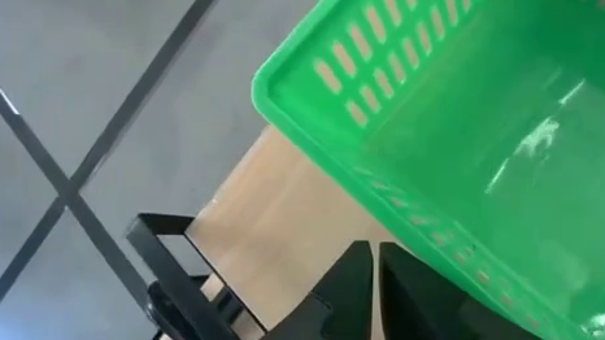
**Please report the distance between the lens and the spot at pixel (448, 314).**
I'd say 6 cm.

**How far does the camera sit from the spot at pixel (190, 173)?**
I'd estimate 122 cm.

**From the spot at pixel (464, 90), how far is the spot at pixel (579, 142)?**
About 7 cm apart.

